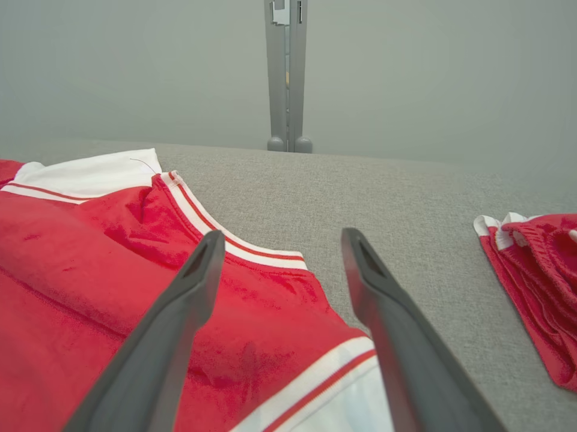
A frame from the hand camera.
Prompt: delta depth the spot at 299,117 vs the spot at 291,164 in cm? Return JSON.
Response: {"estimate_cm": 29.3}

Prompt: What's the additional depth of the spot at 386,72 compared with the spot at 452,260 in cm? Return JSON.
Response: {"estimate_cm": 33.9}

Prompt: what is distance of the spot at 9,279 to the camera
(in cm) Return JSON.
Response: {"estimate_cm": 20.5}

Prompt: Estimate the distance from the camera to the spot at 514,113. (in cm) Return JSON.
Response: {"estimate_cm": 60.0}

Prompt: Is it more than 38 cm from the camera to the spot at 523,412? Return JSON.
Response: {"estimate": false}

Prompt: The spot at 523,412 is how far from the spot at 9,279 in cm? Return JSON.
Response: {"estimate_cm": 34.9}

